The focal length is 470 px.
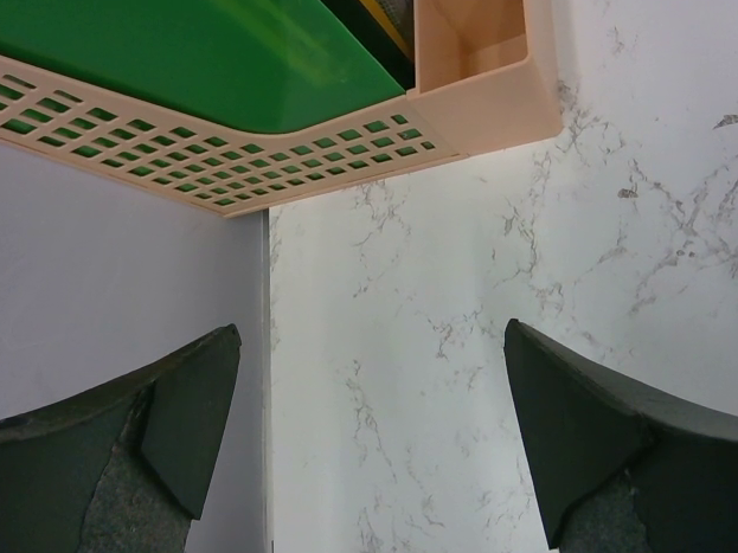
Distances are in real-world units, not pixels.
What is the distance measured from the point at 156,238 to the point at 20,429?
356mm

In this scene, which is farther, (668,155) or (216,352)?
(668,155)

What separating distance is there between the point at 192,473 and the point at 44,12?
0.215m

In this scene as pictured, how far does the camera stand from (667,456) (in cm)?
6.6

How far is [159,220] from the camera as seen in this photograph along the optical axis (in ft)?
1.314

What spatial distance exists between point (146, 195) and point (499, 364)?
12.42 inches

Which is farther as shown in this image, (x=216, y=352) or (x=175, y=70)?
(x=175, y=70)

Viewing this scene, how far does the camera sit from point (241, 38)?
0.729 ft

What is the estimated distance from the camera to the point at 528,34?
229 mm

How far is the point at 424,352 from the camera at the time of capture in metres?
0.328

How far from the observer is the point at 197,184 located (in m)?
0.385

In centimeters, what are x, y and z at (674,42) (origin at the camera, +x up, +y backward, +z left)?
(14.1, -27.4, -18.4)

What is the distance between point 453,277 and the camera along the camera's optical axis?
326 millimetres

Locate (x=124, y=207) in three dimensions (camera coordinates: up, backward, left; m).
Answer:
(0.056, -0.376, 0.198)

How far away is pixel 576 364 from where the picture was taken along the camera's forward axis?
0.344 ft

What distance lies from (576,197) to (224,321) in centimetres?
32.2

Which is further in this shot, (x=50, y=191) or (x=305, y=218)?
(x=305, y=218)
